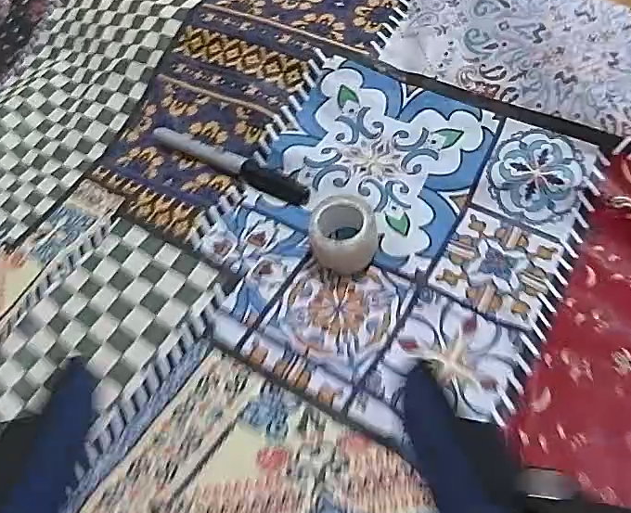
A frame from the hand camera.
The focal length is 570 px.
### How far away from the viewer does the surface at (177, 454) sit (inches)? Tell me briefly.
10.5 inches, roughly.

### Using depth, how far is the surface at (622, 173) from the surface at (24, 479) (inches)? Tell me briefly.
Roughly 13.0 inches in a straight line.

### Work out whether the surface at (106, 37) or the surface at (514, 437) is the more distant one. Tell me briefly.
The surface at (106, 37), I'd say.

### How much is the distance from the surface at (177, 454) to the surface at (514, 437) (inches)? Tell me briefly.
Roughly 6.4 inches in a straight line.

